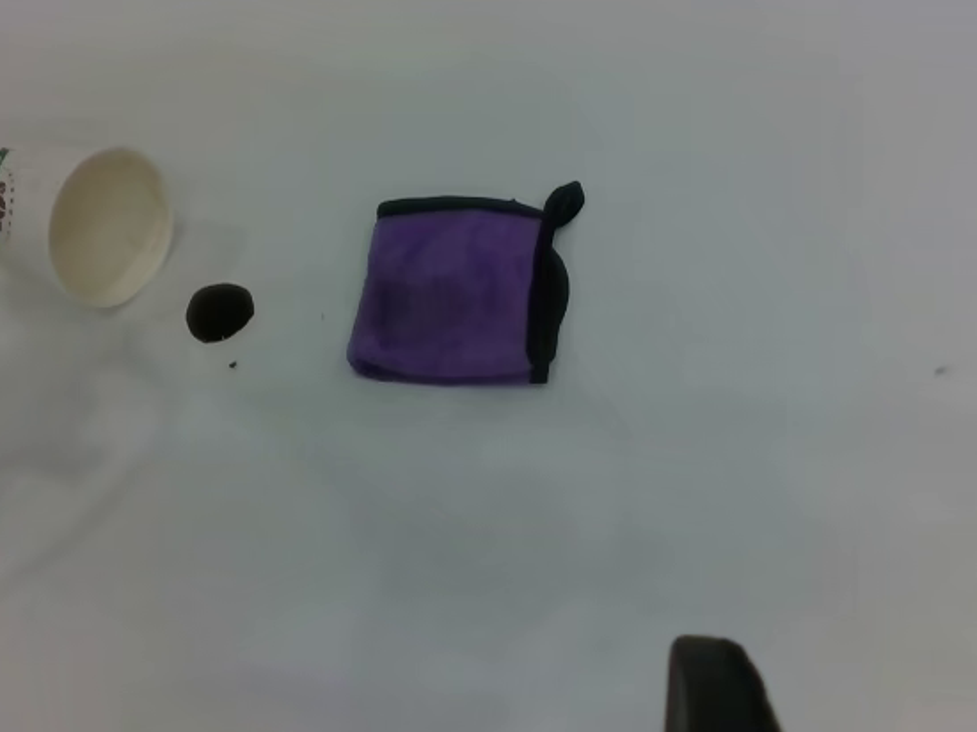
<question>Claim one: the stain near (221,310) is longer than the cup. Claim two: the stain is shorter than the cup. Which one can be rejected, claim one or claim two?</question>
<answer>claim one</answer>
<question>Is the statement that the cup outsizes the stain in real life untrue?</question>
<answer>no</answer>
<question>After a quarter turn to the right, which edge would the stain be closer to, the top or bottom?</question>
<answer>top</answer>
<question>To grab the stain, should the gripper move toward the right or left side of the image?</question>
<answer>left</answer>
